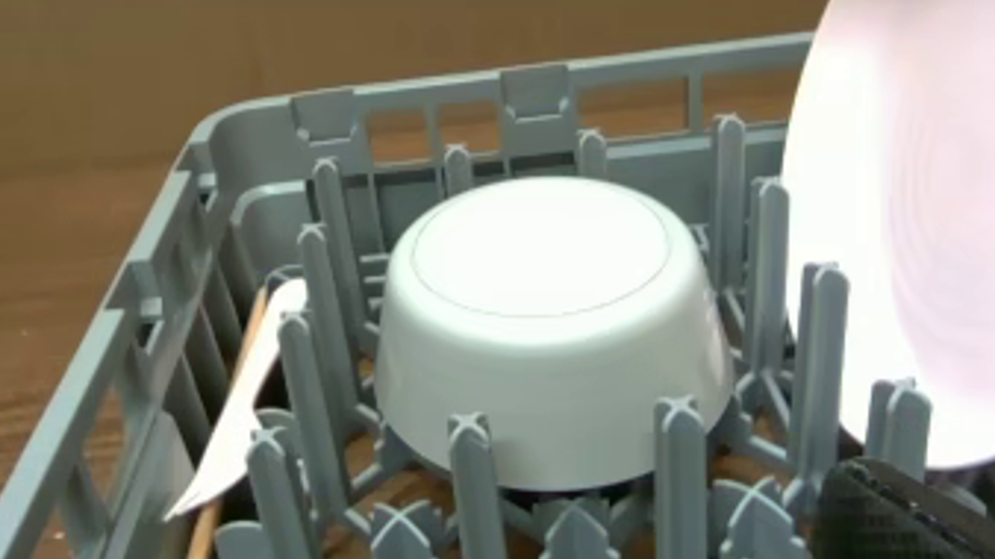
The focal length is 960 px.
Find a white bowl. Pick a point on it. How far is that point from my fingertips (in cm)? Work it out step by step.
Where the fingertips would meet: at (363, 508), depth ≈ 9.5 cm
White bowl: at (546, 304), depth ≈ 27.4 cm
Forward = object depth − fingertip depth = 27.4 − 9.5 = 17.9 cm
Right of the fingertips ≈ 5.2 cm
Down from the fingertips ≈ 0.7 cm
Total distance = √(forward² + right² + down²) = √(17.9² + 5.2² + 0.7²) = 18.7 cm
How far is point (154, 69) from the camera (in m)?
0.631
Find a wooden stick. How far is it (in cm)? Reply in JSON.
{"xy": [201, 542], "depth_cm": 30.1}
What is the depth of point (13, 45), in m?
0.633
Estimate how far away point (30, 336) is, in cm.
48.1
